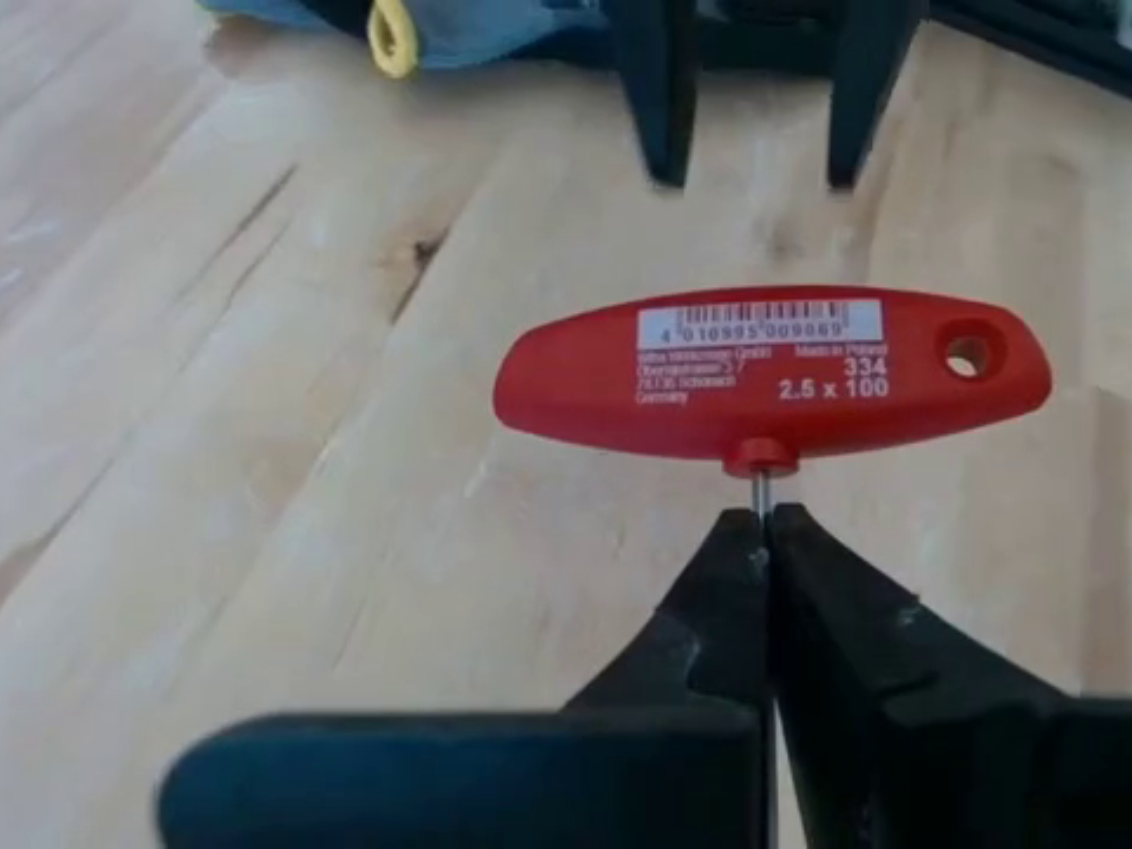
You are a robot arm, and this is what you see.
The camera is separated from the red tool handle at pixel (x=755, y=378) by 0.102 m.
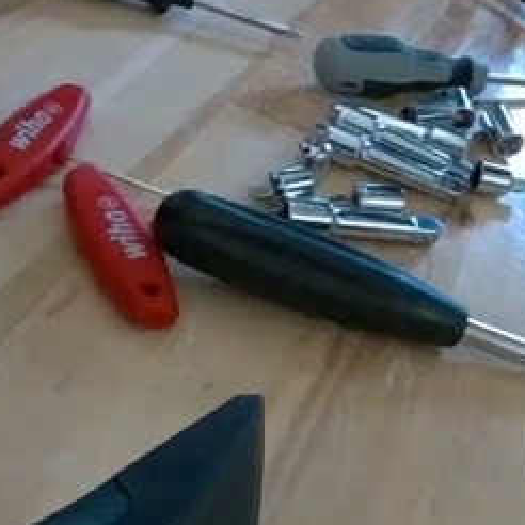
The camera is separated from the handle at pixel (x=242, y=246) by 0.244 m.
